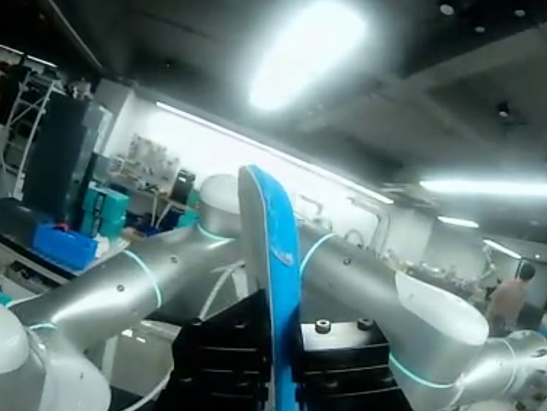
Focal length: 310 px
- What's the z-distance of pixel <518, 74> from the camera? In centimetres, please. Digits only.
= 157.1
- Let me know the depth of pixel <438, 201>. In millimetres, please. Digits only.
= 4255
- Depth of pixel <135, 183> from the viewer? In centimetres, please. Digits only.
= 371.3
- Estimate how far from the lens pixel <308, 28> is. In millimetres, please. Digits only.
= 1596
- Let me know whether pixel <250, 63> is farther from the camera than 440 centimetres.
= no
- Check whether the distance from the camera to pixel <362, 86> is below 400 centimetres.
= yes
